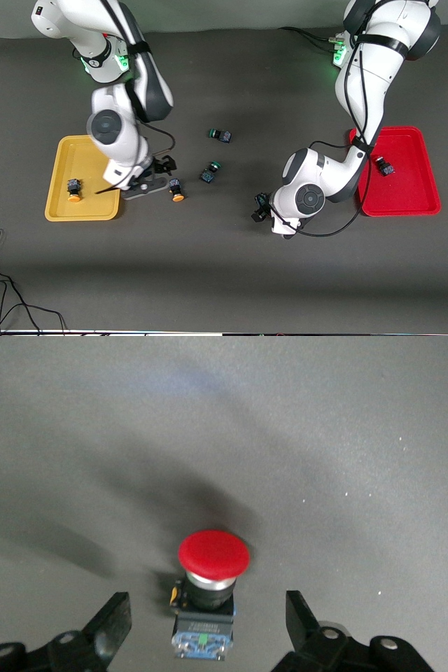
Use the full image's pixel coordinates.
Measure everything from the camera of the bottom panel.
Q1. Estimate depth: the red button at [210, 582].
a: 9.4 inches
b: 5.6 inches
A1. b

Q2. I'm trying to aim at the red button at [210, 582] — tell me the sideways and up/down shift.
a: right 0.1 inches, then up 1.0 inches
b: right 0.1 inches, then down 1.0 inches
A2. a

